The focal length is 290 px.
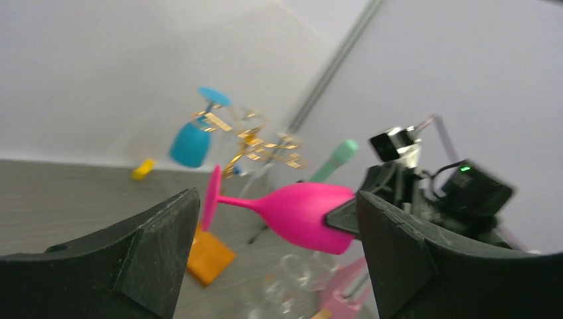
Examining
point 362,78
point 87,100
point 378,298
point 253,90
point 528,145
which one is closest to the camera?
point 378,298

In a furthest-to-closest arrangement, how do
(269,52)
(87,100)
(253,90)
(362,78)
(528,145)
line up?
(362,78)
(253,90)
(269,52)
(528,145)
(87,100)

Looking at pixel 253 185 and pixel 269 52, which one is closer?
pixel 269 52

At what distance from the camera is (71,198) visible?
2.037 feet

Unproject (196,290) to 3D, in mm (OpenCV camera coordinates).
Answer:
(-181, 277, 610)

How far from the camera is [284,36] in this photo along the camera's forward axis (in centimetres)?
86.0

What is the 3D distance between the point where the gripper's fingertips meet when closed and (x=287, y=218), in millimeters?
173

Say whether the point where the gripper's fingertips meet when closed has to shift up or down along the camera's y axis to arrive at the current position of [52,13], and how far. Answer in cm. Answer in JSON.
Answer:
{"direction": "up", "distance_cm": 28.8}

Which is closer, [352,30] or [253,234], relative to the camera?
[253,234]

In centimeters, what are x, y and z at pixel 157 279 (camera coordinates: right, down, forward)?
(-4.4, 4.2, 10.0)

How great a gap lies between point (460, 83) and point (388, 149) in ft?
1.902

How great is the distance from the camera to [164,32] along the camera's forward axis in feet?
2.147

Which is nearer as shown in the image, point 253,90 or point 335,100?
point 253,90

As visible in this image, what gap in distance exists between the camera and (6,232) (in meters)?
0.496

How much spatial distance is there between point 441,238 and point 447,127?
0.855m

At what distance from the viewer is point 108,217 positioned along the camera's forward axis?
63.4 centimetres

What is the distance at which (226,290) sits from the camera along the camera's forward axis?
65.0cm

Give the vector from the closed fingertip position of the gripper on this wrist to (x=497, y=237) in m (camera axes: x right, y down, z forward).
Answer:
(0.291, 0.084, 0.228)

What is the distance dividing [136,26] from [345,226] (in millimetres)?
606

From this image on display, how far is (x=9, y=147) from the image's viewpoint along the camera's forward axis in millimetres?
615

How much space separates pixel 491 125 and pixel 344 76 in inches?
19.23

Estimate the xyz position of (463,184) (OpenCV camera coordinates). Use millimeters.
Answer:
(227, 30, 354)

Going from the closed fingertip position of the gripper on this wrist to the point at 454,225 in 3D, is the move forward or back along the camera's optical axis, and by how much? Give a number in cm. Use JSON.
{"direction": "forward", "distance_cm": 21.9}

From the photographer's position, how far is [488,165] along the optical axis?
0.745 m

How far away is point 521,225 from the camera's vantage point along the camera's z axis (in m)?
0.693

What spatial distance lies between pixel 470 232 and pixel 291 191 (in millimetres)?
247

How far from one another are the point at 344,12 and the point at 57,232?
97.5cm
